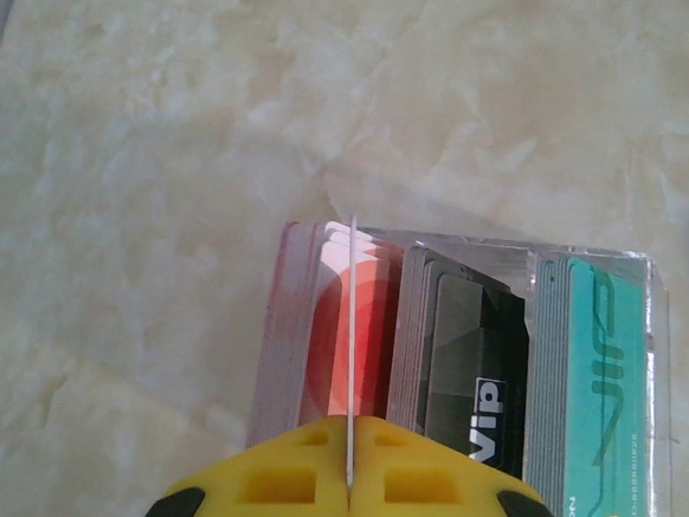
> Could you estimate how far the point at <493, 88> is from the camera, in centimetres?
21.1
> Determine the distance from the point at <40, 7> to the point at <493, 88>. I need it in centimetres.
31.5
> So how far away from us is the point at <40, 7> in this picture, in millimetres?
326
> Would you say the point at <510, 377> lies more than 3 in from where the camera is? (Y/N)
Y.
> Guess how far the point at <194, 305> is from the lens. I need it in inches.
8.9
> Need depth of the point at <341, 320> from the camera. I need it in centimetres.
12.6
